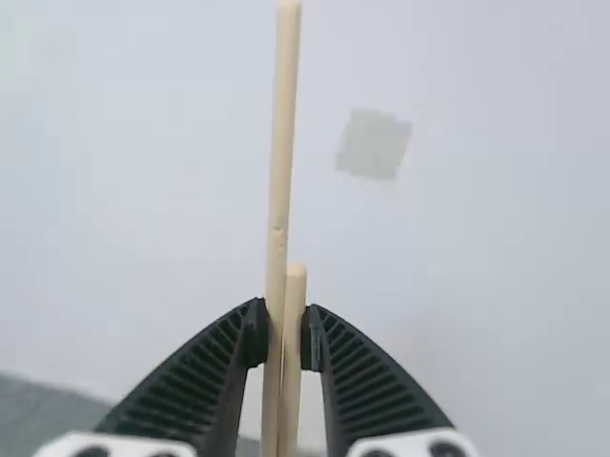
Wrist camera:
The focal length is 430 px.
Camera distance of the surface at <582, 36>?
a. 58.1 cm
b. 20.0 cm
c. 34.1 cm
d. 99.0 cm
c.
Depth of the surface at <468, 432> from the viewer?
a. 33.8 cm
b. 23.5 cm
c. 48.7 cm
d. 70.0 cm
c.
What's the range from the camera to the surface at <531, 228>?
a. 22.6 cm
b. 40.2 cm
b.
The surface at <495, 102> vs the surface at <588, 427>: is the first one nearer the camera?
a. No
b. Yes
b.
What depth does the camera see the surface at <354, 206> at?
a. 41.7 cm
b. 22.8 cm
a.
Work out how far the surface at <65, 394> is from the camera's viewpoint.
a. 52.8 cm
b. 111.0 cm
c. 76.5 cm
a.
